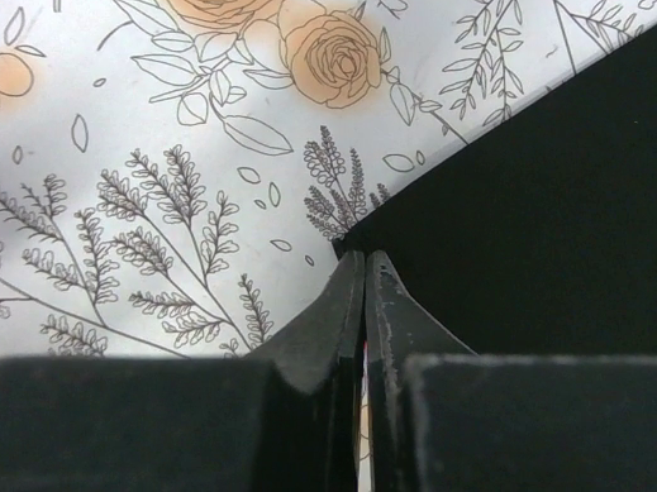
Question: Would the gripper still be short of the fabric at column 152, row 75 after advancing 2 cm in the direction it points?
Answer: Yep.

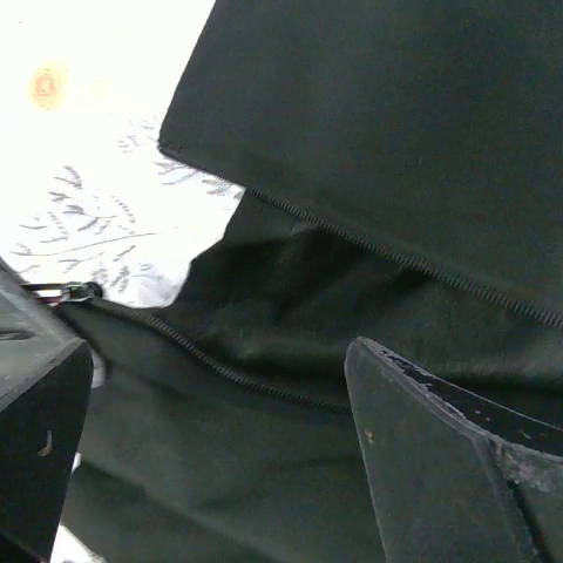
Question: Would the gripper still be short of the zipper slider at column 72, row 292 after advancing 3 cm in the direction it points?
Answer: Yep.

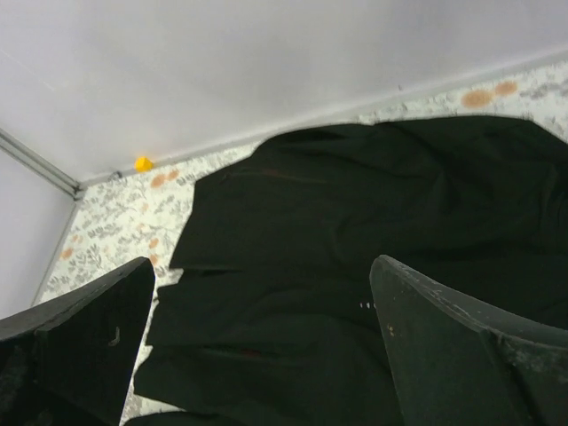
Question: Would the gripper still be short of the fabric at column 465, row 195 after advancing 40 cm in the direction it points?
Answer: Nope.

